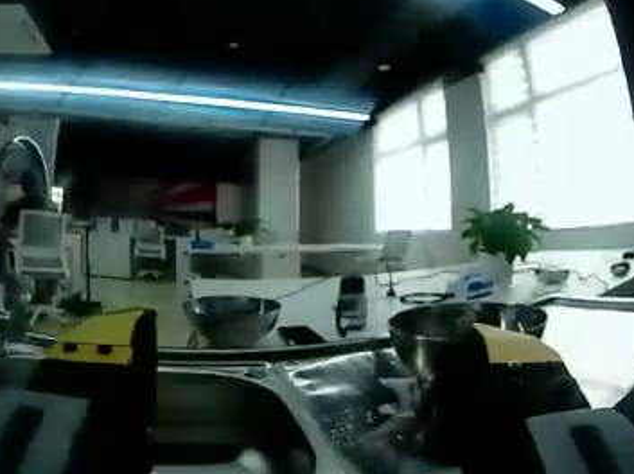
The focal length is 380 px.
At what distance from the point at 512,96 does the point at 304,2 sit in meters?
2.243

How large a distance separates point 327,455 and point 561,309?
69.2 centimetres

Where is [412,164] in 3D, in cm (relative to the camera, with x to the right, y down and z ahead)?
(124.9, -92.6, 482.0)

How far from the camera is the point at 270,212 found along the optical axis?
19.947 feet

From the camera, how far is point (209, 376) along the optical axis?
0.506 metres

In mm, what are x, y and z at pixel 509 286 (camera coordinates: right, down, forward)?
(732, 221, 1337)

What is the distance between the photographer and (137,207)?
519.1 centimetres

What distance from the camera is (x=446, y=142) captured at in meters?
4.218

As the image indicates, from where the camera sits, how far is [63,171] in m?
4.051

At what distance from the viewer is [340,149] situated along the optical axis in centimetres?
656.2

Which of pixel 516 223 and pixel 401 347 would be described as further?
pixel 516 223

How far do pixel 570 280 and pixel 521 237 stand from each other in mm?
282

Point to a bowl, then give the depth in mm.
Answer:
(449, 331), 487 mm

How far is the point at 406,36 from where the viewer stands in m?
3.336

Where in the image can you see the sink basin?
[203,442]

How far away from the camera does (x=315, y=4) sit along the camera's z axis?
2706mm

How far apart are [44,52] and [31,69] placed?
2.041 feet

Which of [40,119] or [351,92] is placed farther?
[351,92]

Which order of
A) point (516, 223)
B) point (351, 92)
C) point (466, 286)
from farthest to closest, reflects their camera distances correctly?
point (351, 92) → point (516, 223) → point (466, 286)
